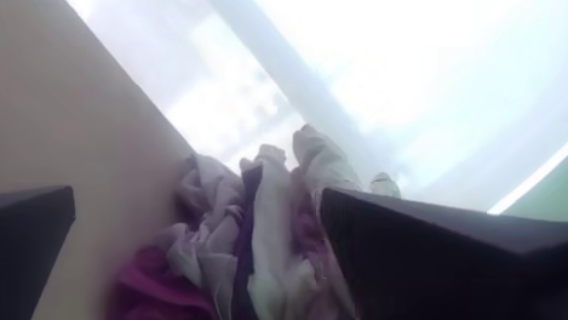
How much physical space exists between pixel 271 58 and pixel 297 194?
0.298m

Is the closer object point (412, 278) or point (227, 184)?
point (412, 278)

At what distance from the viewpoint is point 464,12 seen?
65.7 centimetres

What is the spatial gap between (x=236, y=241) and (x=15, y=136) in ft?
0.726

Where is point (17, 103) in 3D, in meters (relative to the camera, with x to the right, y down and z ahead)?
(-0.239, -0.045, 0.319)

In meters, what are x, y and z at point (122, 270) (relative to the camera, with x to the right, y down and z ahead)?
(-0.127, 0.095, 0.315)

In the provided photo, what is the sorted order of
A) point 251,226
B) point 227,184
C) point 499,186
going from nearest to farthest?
1. point 251,226
2. point 227,184
3. point 499,186

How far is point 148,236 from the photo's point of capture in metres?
0.390

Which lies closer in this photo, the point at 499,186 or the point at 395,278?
the point at 395,278

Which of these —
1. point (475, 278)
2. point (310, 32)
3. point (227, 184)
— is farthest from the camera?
point (310, 32)

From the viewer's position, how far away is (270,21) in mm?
646

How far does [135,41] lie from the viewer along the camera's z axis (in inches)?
25.11

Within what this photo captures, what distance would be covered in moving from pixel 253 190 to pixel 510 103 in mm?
558

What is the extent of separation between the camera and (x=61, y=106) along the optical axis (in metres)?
0.377

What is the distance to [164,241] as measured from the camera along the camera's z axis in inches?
14.38

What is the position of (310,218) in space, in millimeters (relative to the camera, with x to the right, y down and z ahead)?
(27, 58, 412)

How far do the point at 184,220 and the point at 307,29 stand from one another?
14.54 inches

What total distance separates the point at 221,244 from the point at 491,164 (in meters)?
0.621

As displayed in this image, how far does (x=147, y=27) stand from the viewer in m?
0.632

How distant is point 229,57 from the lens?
66.1cm

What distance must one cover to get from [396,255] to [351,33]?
0.628 metres

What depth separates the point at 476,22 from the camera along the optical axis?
0.664m

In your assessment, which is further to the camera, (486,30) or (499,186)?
(499,186)
